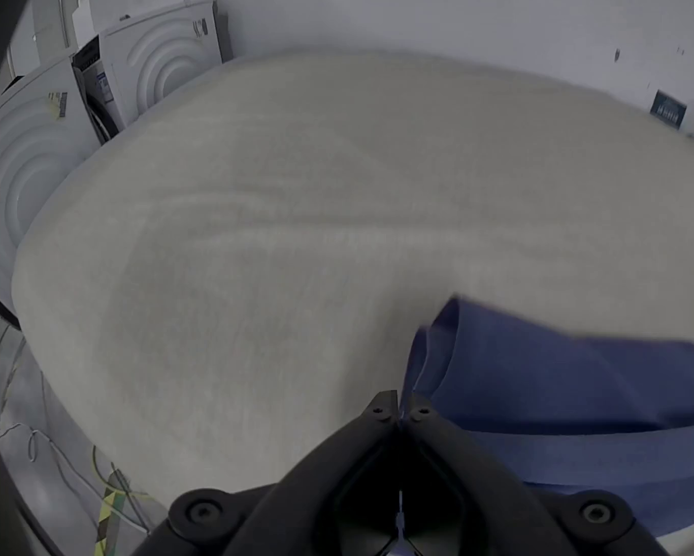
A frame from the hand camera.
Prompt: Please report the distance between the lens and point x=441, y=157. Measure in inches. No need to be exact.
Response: It's about 12 inches away.

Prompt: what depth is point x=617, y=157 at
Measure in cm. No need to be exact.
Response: Depth: 30 centimeters.

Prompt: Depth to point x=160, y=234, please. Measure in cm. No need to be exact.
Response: It's roughly 27 centimeters from the lens.

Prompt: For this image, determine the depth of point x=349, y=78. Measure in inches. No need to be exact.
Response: Close to 21 inches.

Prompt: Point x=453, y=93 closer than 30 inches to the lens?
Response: yes

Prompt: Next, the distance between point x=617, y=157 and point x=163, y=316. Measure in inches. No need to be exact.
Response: About 25 inches, straight-line.

